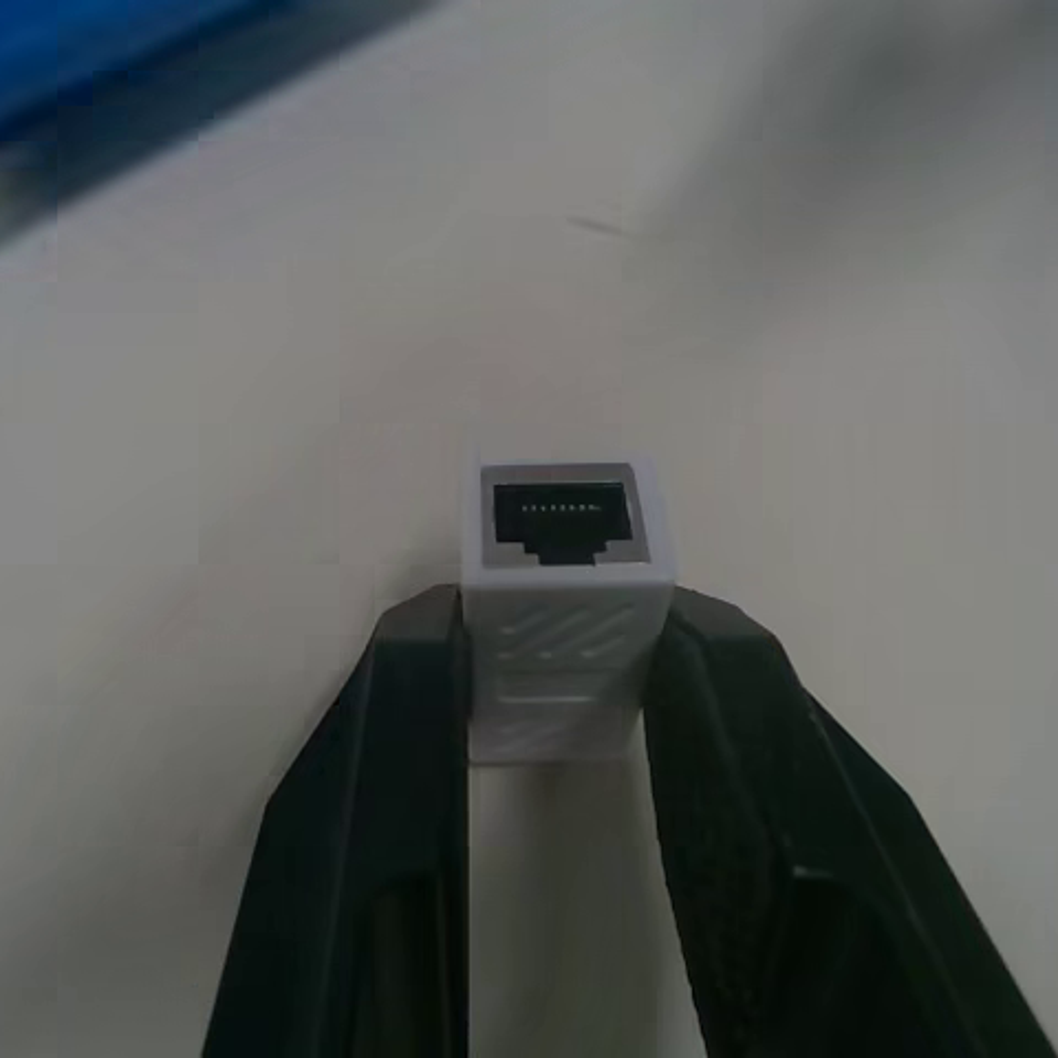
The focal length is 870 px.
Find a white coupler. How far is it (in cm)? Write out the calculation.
Position in the image: (567, 580)
Edge pixels: (463, 611), (666, 611)
Size in pixels = 666 − 463 = 203 px
Physical size ≈ 2.0 cm
Distance from the camera = focal length × physical size / size in pixels = 870 × 2.0 / 203 = 8.6 cm
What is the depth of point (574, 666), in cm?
9.0
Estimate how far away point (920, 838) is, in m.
0.062
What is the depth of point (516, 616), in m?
0.085
